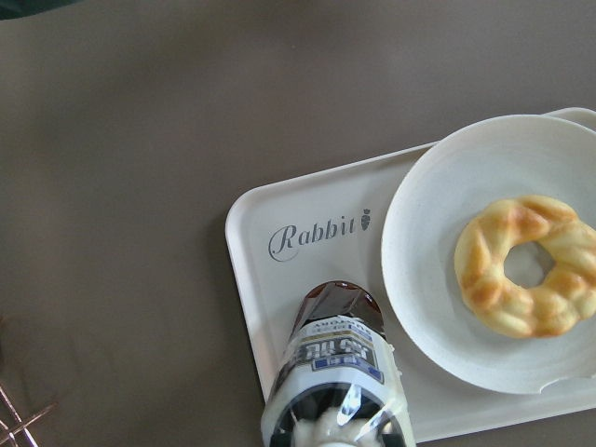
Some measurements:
What depth does the camera see pixel [506, 65] at, in inches? Round it.

13

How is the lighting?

Dim and soft

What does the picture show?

A light tray with the word Rabbit on it holds a white plate with a ring-shaped pastry, next to a dark bottle with a label, on a grey-brown surface.

How far from the camera would you say the point at [340, 372] is, in inches? Round it.

8

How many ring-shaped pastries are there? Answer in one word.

One

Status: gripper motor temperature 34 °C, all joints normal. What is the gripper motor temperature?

34 °C

